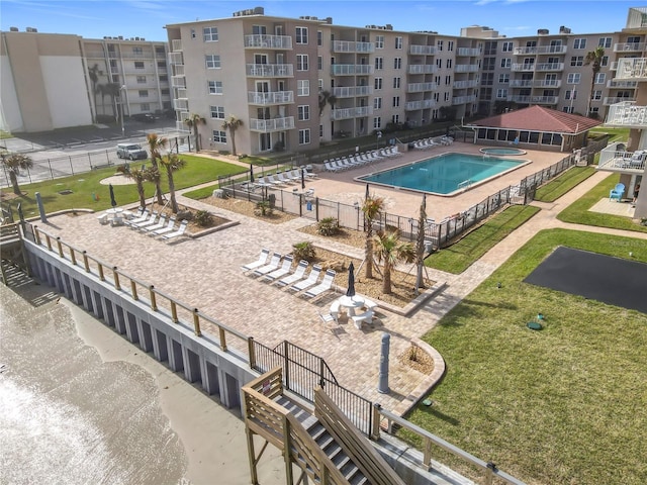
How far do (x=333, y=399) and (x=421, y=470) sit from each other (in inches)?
113

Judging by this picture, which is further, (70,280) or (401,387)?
(70,280)

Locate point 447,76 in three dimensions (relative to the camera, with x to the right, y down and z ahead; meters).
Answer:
(18.01, -24.18, 68.00)

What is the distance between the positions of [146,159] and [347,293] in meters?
37.9

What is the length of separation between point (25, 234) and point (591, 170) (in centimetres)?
4201

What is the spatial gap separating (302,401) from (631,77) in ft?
89.4

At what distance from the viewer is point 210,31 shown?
45406mm

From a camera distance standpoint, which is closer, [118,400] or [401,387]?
[401,387]

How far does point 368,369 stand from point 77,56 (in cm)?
7517

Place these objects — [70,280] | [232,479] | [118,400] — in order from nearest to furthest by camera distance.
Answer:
[232,479]
[118,400]
[70,280]

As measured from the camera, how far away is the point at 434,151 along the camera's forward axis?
5088cm

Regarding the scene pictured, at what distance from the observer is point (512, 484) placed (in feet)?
30.6

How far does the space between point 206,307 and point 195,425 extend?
15.0ft

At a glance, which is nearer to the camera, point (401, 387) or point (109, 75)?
point (401, 387)

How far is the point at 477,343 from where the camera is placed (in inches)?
599

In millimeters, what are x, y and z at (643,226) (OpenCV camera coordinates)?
(16964, -831, 24797)

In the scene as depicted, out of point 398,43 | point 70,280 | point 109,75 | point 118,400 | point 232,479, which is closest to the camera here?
point 232,479

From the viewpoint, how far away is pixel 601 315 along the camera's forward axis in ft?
54.6

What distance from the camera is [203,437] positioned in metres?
14.3

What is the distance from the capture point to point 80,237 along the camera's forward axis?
84.9 feet

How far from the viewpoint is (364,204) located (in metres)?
19.2

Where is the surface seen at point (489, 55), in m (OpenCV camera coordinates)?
(25.91, -29.22, 72.88)

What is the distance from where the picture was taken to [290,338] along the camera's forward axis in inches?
619
